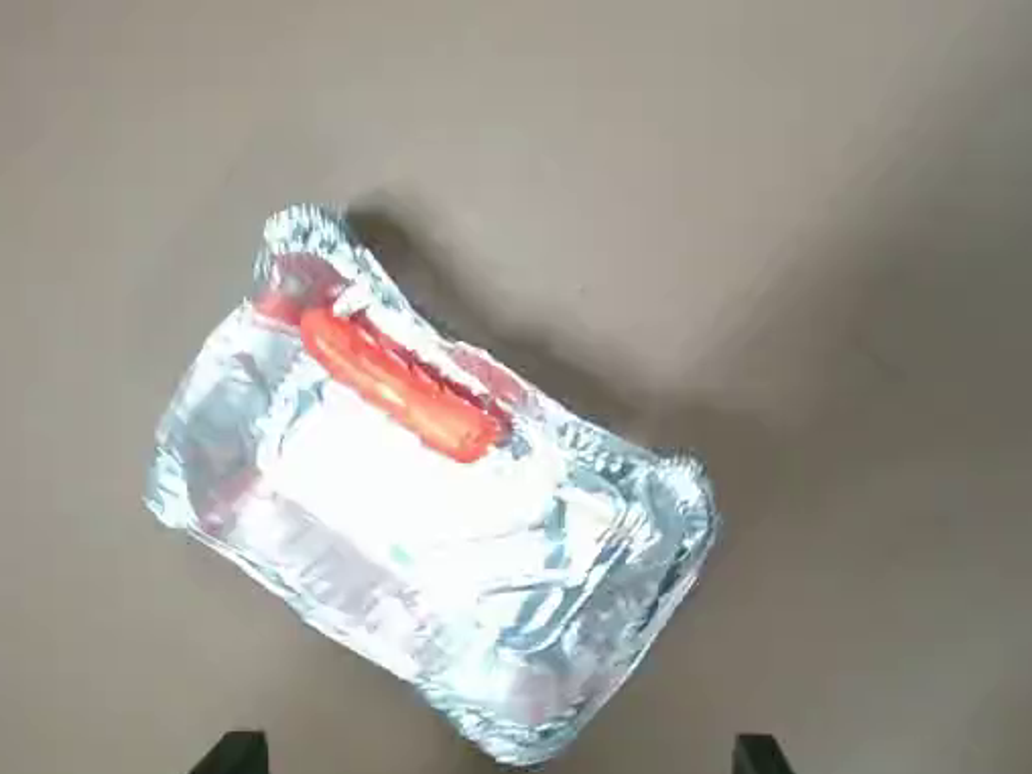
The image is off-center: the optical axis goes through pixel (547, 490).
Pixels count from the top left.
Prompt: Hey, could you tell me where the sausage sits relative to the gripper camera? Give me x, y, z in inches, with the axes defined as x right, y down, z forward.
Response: [-2.4, -1.8, 13.3]

